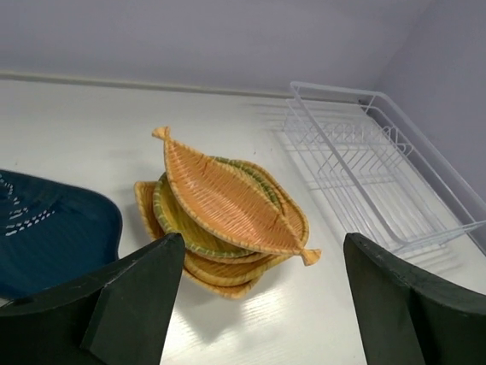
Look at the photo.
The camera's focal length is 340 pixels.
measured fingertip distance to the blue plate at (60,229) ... 0.362 metres
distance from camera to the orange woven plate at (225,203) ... 0.488 metres
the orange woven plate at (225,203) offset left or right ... left 0.067 metres
